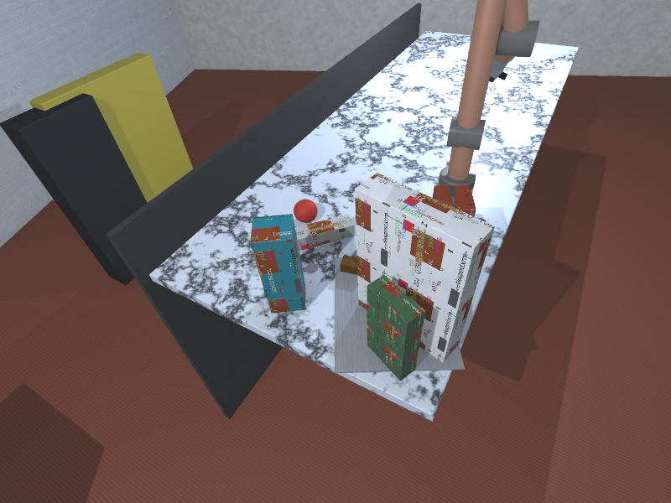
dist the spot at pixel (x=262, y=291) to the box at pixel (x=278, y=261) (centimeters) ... 17.8
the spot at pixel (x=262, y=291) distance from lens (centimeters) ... 87.6
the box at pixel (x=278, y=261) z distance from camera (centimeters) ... 72.3
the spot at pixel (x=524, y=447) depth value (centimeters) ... 145.5
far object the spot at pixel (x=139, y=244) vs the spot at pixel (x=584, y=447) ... spot at pixel (x=584, y=447)
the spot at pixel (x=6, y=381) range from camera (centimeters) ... 177.6
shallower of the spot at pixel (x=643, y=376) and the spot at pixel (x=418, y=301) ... spot at pixel (x=418, y=301)
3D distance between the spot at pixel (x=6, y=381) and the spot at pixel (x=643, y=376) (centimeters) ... 274.9
